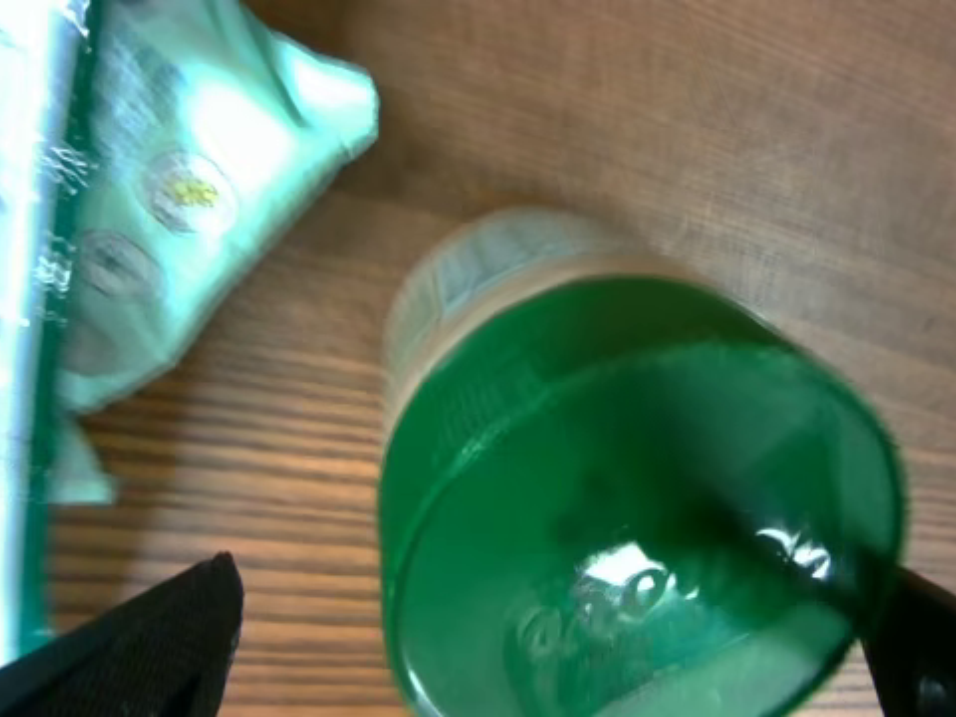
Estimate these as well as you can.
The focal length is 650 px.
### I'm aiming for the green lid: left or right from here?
I'm going with right.

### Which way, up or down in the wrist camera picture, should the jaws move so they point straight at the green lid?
It has to go up to point at the green lid.

